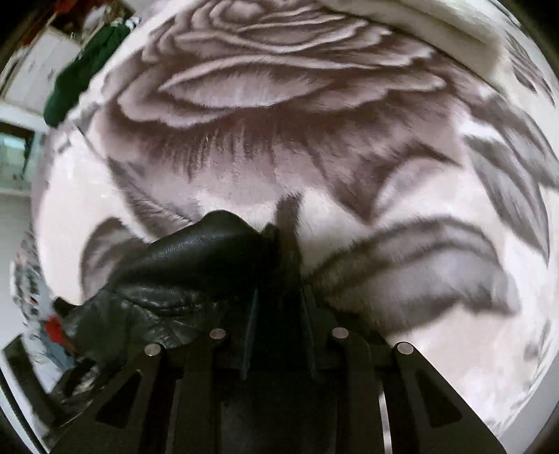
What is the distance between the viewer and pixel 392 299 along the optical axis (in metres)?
0.12

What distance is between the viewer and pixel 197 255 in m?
0.12

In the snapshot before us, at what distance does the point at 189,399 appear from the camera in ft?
0.13

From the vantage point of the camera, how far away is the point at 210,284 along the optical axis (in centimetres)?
12.6

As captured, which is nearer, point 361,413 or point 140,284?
point 361,413

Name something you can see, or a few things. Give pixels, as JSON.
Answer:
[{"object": "blanket", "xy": [279, 104]}, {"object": "green garment", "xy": [73, 80]}]

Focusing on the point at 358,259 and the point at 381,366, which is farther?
the point at 358,259

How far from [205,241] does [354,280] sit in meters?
0.09

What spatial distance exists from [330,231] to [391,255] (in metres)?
0.04

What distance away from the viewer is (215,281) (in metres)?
0.12

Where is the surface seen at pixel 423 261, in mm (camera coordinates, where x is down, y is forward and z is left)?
(16, 125, -102)

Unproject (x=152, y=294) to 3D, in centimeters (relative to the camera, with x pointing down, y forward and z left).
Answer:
(3.9, 12.8, 8.7)

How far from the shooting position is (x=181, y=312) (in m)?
0.13

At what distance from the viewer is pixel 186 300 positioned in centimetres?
12.8

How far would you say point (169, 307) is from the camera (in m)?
0.13

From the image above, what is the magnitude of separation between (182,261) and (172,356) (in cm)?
7.3
